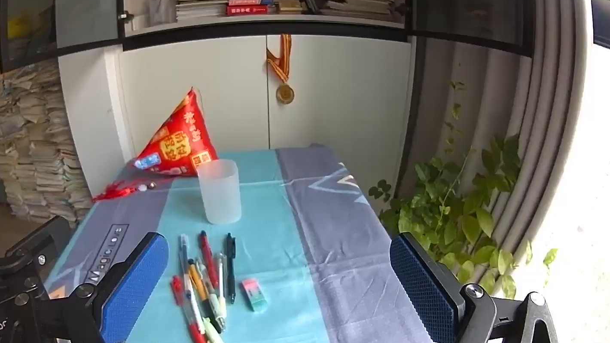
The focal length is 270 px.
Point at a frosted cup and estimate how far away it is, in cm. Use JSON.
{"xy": [221, 197], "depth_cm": 42.7}
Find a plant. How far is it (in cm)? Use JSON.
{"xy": [452, 224], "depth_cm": 57.9}
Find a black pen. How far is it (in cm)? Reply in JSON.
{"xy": [230, 243], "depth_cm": 40.1}
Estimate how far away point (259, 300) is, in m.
0.300
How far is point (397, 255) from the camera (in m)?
0.098
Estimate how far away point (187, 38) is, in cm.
77.7
